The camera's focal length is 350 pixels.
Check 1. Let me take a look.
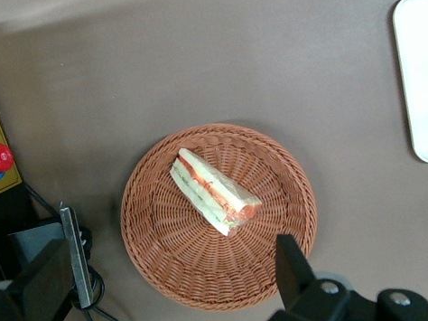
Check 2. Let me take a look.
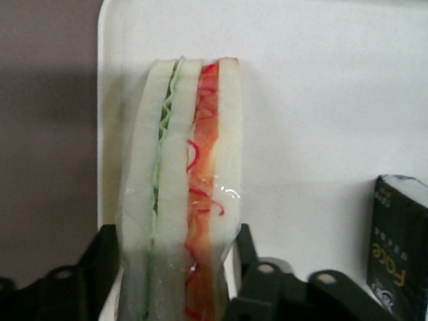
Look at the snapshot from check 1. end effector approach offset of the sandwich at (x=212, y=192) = 295 mm
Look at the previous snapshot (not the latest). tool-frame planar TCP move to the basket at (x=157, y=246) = 90 mm to the left / 209 mm down
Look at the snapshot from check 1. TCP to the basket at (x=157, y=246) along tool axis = 371 mm
